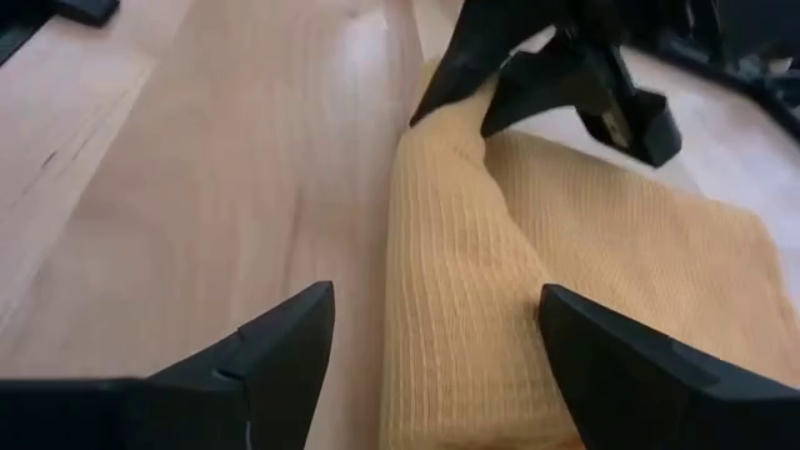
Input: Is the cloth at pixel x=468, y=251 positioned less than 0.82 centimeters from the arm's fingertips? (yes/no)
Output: no
